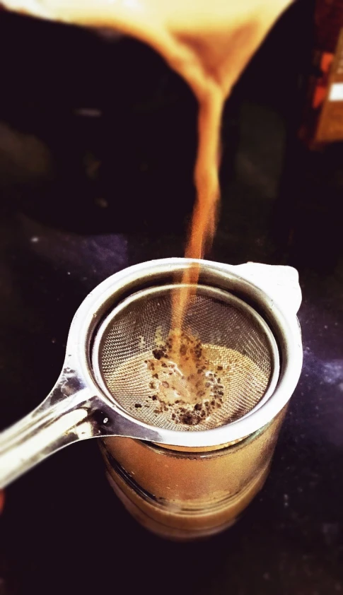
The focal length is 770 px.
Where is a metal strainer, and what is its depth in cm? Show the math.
Position in the image: (202, 323)
Edge pixels: (93, 351), (277, 360)
Size in pixels = √((277 − 93)² + (360 − 351)²) = 184 px
True size ≈ 6.1 cm
Distance = focal length × true size ÷ size in pixels = 770 × 6.1 ÷ 184 = 25.5 cm
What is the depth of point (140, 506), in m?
0.239
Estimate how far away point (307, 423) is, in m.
0.258
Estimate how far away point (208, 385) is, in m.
0.257
